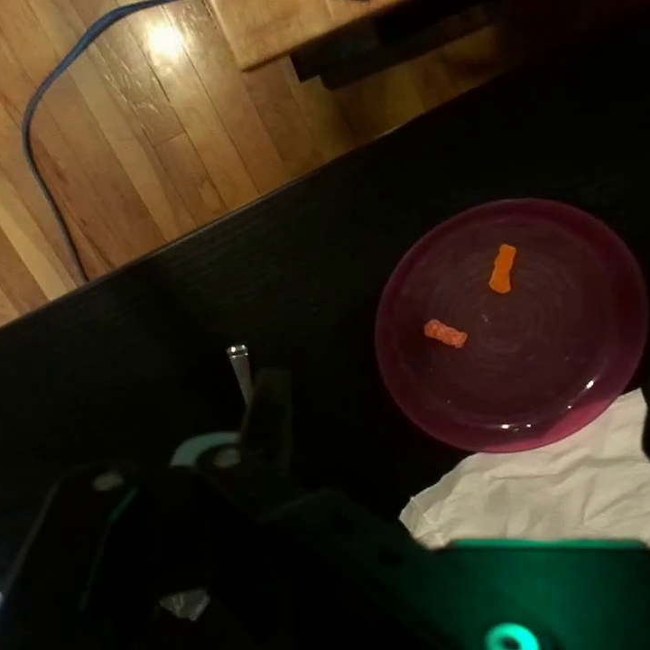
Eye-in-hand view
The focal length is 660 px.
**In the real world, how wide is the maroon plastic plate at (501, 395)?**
The maroon plastic plate at (501, 395): about 18.4 cm.

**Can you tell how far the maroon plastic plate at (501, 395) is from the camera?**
It's about 48.7 cm away.

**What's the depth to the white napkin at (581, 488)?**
It's 51.3 cm away.

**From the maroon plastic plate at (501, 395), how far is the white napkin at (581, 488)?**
About 10.5 cm.

